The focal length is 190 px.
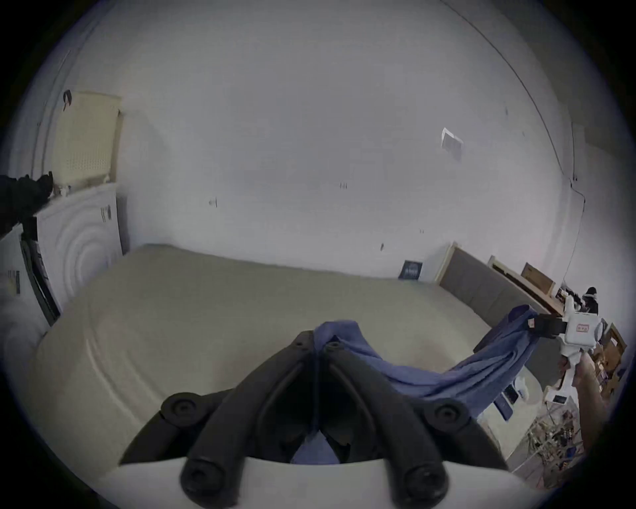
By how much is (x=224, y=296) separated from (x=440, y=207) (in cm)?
133.7

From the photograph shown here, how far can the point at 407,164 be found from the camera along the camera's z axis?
91.8 cm

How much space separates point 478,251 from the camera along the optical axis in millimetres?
1320

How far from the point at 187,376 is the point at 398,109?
4.622ft

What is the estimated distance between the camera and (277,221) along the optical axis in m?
0.934

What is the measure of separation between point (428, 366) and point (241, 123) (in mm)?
1274

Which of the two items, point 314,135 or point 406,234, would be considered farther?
point 406,234

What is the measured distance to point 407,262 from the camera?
47.19 inches

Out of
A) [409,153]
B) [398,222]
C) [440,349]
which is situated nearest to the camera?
[440,349]

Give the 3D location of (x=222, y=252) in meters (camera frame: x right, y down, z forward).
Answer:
(-0.520, -0.017, 0.941)

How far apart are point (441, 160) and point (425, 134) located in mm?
200

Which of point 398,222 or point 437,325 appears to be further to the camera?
point 398,222

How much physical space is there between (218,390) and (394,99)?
1.398 metres

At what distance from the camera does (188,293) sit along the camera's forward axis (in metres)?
0.578

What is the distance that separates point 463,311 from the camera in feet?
2.829

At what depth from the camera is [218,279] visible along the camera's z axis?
0.721m

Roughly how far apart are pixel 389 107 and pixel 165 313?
1.352 meters

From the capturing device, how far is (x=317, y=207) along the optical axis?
94.2 cm

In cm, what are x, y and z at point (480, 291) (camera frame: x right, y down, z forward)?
(99.4, 22.2, 85.7)

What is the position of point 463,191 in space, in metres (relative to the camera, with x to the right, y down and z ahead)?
(1.056, -0.466, 1.049)

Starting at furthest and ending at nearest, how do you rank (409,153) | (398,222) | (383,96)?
(398,222) > (409,153) > (383,96)

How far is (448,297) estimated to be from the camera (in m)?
1.025

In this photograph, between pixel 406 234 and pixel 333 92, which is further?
pixel 406 234
